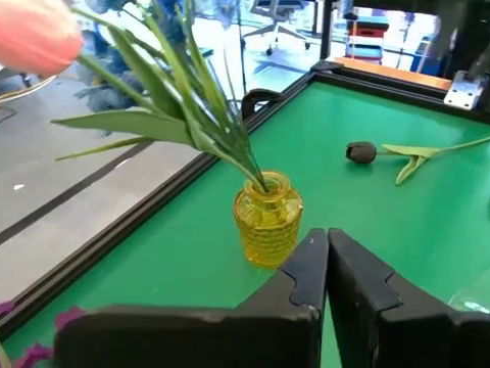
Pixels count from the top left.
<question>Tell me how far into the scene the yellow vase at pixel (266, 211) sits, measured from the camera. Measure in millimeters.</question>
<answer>about 327 mm</answer>
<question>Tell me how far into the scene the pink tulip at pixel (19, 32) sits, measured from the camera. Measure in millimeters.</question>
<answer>about 127 mm</answer>
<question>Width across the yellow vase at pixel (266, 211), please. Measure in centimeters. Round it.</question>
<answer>about 6 cm</answer>
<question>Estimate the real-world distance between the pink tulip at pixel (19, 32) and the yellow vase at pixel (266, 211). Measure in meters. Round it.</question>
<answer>about 0.23 m</answer>
